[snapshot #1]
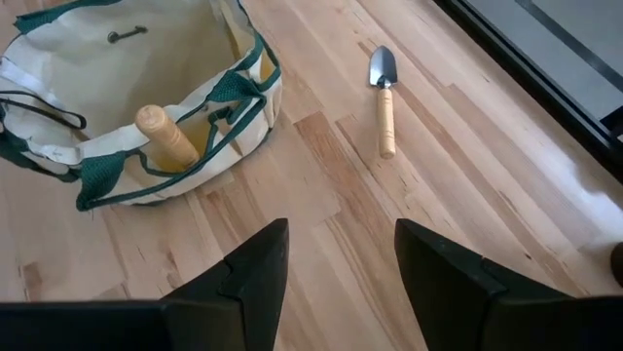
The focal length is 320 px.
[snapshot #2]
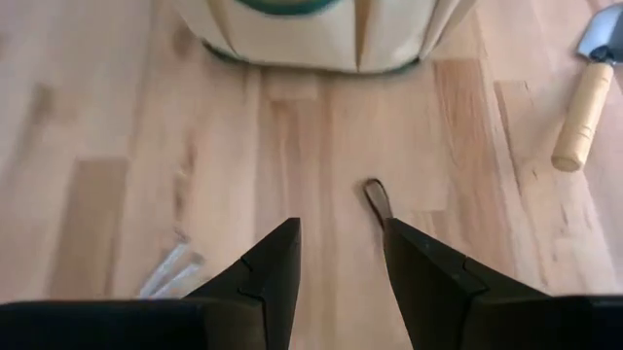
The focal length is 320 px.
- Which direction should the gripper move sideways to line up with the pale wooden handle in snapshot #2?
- Right.
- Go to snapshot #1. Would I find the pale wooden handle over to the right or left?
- Left.
